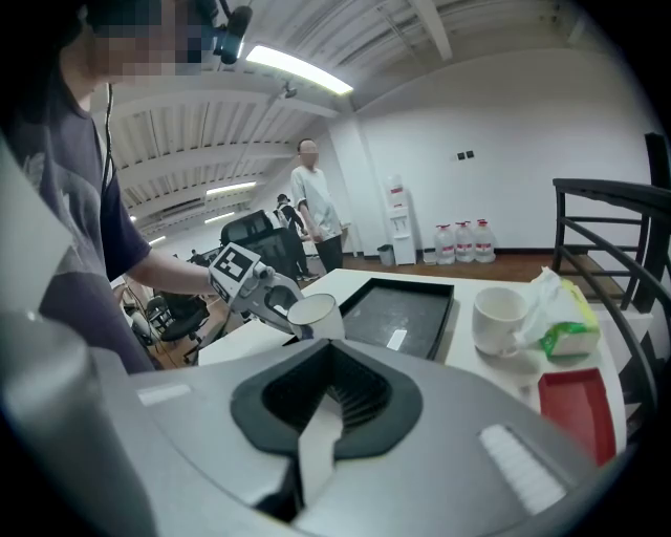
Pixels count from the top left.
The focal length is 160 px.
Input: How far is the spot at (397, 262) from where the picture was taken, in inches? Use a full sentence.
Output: Looking through the camera, the spot at (397, 262) is about 99.2in away.
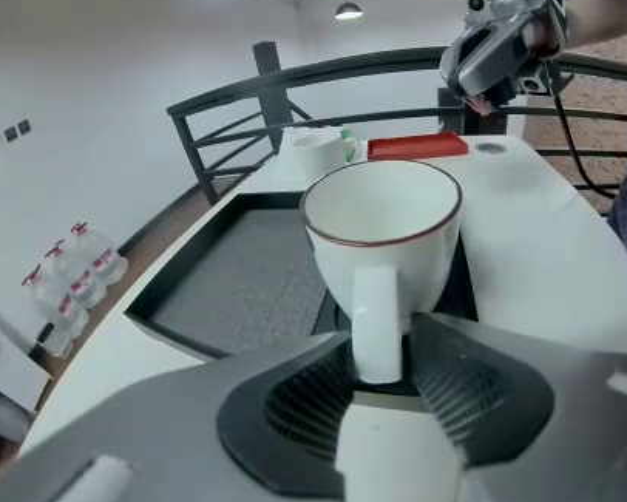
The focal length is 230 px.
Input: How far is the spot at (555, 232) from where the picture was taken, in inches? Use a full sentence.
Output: Looking through the camera, the spot at (555, 232) is about 6.6in away.
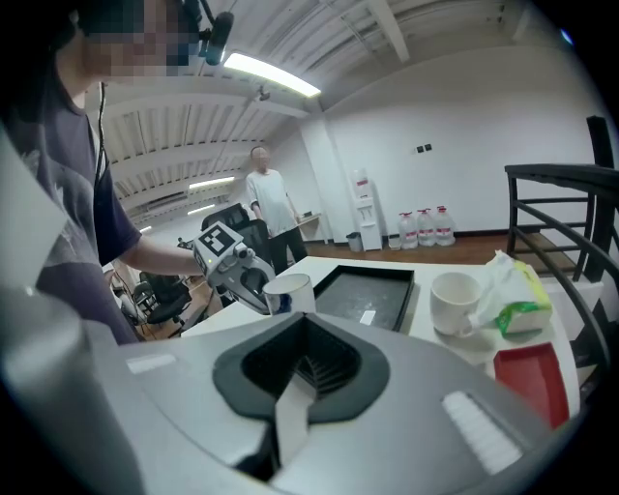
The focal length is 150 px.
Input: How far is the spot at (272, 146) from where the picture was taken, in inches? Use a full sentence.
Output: Looking through the camera, the spot at (272, 146) is about 136.9in away.
